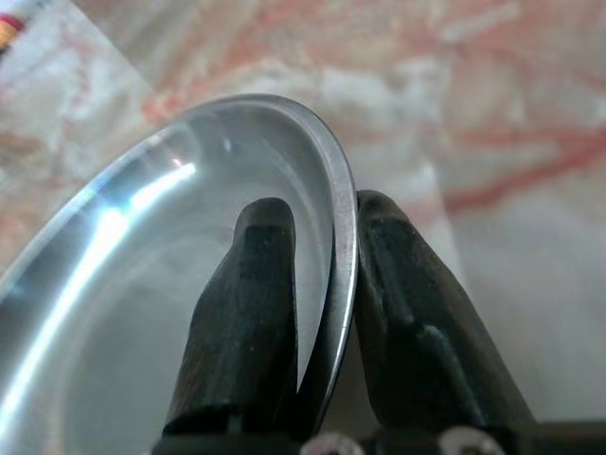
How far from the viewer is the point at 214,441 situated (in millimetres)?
63

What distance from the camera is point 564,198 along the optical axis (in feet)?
0.353

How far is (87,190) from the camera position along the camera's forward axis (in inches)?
7.87

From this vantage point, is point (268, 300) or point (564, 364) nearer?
point (268, 300)

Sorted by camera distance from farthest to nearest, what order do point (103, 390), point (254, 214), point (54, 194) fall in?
point (54, 194), point (103, 390), point (254, 214)

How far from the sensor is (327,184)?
4.41 inches

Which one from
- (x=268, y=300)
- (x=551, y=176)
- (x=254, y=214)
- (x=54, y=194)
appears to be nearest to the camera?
(x=268, y=300)

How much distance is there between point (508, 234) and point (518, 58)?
7.7 cm

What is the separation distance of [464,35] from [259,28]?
16.2 cm

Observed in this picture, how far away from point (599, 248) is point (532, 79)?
6.9 cm

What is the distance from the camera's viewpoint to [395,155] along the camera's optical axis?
147mm

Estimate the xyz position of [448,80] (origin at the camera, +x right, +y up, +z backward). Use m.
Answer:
(0.059, 0.059, -0.155)

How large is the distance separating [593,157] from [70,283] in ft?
0.743

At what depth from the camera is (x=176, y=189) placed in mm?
191

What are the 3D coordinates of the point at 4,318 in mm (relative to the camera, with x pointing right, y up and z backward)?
(-140, -43, -178)

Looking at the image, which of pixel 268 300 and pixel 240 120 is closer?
pixel 268 300

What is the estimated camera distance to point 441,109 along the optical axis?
14.8cm

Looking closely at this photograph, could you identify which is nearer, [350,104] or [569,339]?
[569,339]

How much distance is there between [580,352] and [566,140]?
64 millimetres

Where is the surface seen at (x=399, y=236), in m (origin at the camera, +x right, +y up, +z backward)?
(0.019, -0.002, -0.074)

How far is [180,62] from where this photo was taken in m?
0.316

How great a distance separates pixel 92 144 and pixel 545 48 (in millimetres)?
328

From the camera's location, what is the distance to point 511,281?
0.102m
